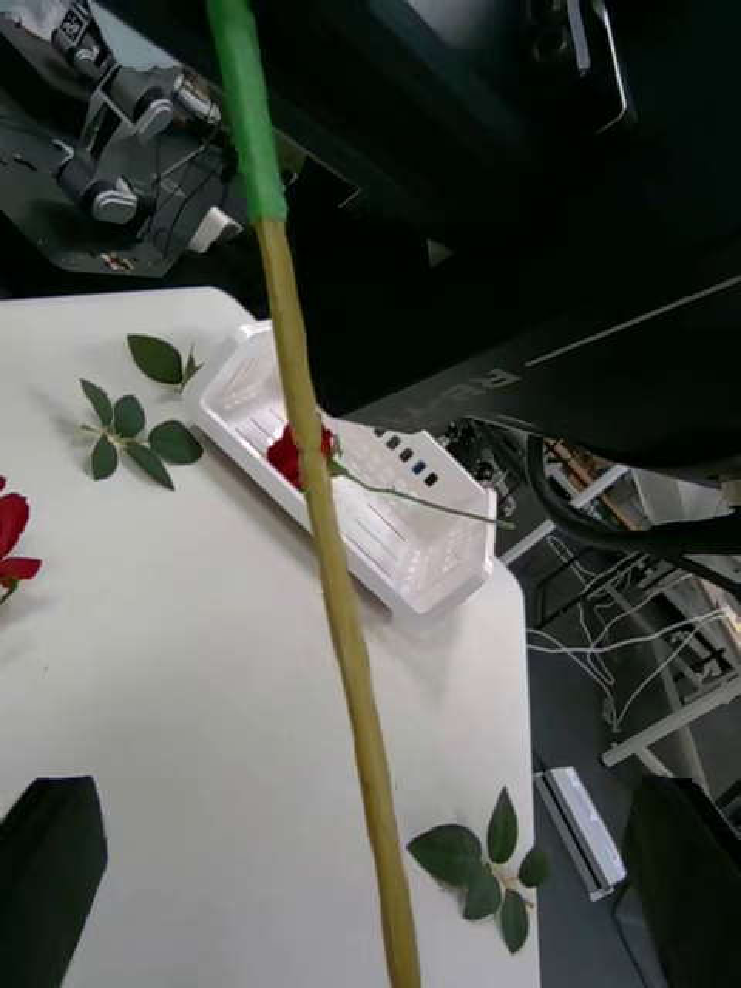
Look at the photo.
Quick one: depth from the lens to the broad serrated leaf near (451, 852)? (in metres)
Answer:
It's roughly 0.482 metres from the lens.
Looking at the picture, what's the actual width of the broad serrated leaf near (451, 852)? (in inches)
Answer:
Close to 2.0 inches.
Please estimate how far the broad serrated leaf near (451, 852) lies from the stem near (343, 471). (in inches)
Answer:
Close to 16.2 inches.
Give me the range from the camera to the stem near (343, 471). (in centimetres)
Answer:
It's 72.9 centimetres away.
